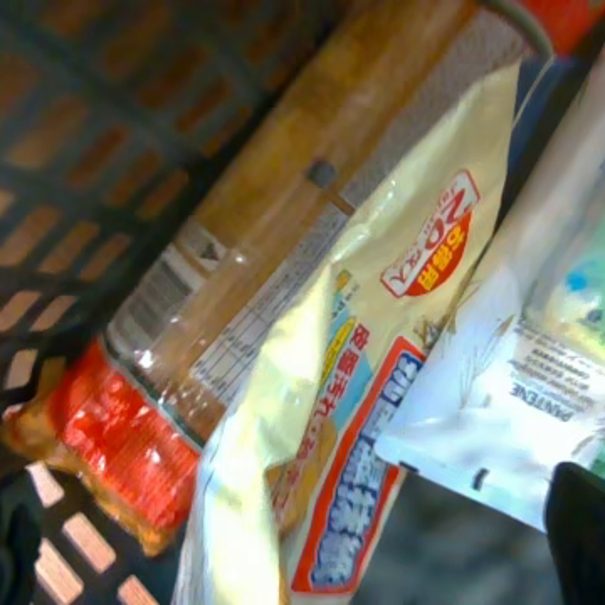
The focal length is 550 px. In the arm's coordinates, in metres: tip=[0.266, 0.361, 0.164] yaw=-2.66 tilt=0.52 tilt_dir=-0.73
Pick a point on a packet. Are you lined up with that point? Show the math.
Packet: pixel (350, 338)
Where the gripper would land: (340, 424)
Error right in the picture: about 0.003 m
Error up in the picture: about 0.025 m
Picture right, in the arm's axes = (cos(yaw), sin(yaw)) = (cos(-2.66), sin(-2.66)) = (-0.886, -0.463)
Picture up, in the arm's axes = (-sin(yaw), cos(yaw)) = (0.463, -0.886)
Move = error right * picture right + error up * picture up = 0.003 * (-0.886, -0.463) + 0.025 * (0.463, -0.886) = (0.009, -0.024) m
New position = tip + move = (0.266, 0.361) + (0.009, -0.024) = (0.275, 0.337) m
Distance to move = sqrt(0.009^2 + (-0.024)^2) = 0.026 m
Lined up (within 0.02 m)? 0.026 >= 0.02, so no
